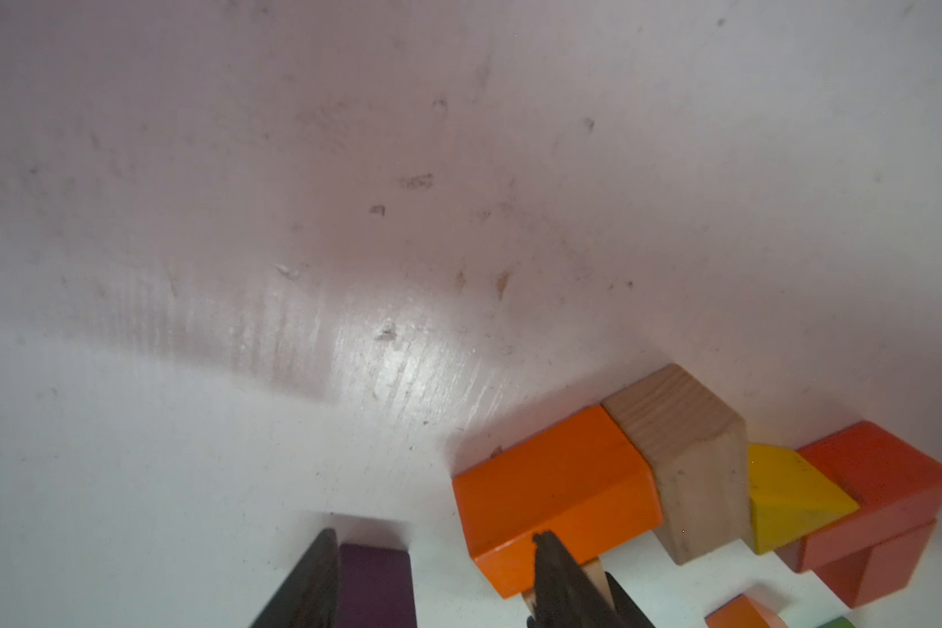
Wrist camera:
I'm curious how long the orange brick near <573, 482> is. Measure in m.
0.06 m
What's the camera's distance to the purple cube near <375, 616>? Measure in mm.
131 mm
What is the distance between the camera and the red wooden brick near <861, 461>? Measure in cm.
16 cm
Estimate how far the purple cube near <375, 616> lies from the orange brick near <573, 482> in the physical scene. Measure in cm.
8 cm
